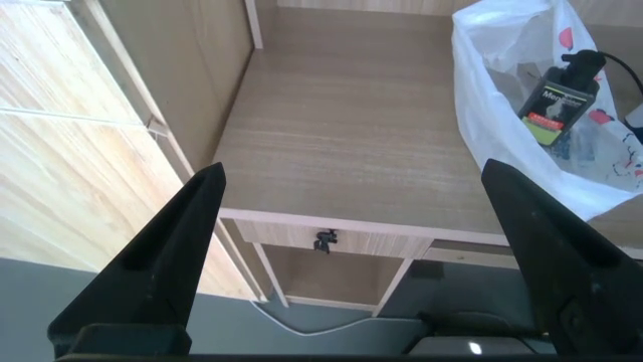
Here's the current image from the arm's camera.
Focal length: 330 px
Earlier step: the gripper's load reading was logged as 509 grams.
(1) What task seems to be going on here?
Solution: The gripper seems to be approaching a wooden desk, perhaps to handle the items on it or open its small drawer.
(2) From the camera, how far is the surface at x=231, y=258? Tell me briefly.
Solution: In this image, the depth of the surface at x=231, y=258 is roughly 66.3 centimetres.
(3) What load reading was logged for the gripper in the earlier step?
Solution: 509 grams
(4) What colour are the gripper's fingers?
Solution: Black
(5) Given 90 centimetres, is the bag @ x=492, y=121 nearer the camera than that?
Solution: yes
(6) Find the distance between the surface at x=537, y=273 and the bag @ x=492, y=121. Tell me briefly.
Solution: The direct distance between the surface at x=537, y=273 and the bag @ x=492, y=121 works out to 33.5 centimetres.
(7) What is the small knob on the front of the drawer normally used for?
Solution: Pulling the drawer open
